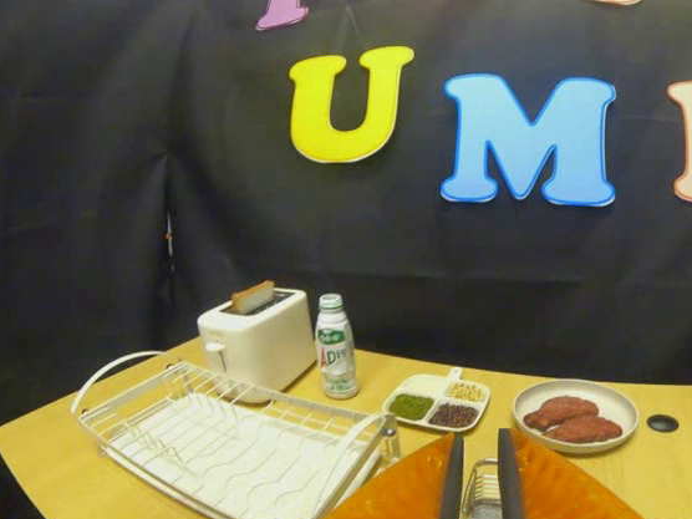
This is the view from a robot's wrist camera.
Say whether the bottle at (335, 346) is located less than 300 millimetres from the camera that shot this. No
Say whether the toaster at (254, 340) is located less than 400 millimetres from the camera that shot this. No
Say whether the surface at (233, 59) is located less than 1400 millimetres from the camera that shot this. Yes
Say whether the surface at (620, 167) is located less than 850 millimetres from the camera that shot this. Yes
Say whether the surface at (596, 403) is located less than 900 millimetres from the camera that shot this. Yes
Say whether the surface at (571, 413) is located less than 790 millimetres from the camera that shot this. Yes
